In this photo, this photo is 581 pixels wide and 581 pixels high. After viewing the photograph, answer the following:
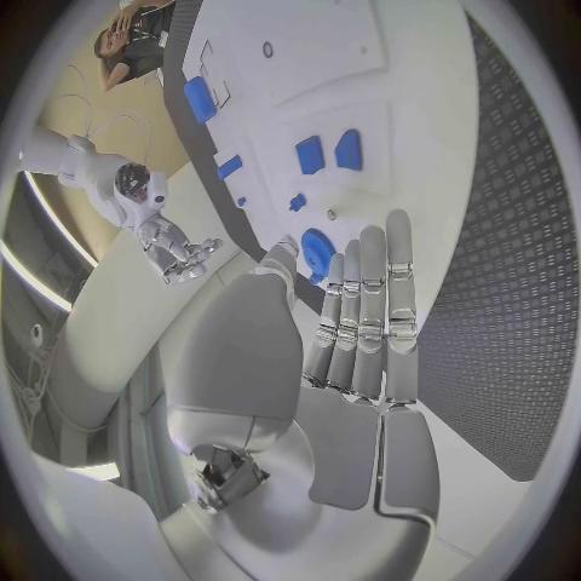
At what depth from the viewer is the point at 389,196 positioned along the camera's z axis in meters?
0.103

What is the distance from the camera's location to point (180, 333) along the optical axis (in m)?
1.356

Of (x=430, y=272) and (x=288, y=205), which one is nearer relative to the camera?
(x=430, y=272)

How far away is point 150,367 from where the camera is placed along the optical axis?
54.86 inches

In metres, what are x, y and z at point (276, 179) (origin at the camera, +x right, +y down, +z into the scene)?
(-0.021, -0.116, 0.192)

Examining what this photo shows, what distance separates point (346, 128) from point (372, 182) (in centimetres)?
3.6

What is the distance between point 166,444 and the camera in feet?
3.026

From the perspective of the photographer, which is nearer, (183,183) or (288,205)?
(288,205)

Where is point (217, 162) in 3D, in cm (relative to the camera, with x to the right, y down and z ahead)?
(-15.5, -21.3, 27.7)

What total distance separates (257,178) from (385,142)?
191 mm

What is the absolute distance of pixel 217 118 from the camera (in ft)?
0.642

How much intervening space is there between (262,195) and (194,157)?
0.423 metres

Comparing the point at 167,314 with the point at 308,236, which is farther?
the point at 167,314

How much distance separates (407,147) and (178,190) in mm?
1613

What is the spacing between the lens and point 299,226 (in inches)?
8.72

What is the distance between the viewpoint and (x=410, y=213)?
97mm

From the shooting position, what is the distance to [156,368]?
133.1 centimetres

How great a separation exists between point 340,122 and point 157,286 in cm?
135.2

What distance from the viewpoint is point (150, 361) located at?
1.420 m

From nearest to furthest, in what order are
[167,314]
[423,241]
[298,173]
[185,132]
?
[423,241]
[298,173]
[185,132]
[167,314]

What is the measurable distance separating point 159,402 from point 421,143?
197.2 centimetres

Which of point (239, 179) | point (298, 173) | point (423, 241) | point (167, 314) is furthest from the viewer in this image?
point (167, 314)

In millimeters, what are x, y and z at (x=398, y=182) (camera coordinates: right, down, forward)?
(73, -61, 91)
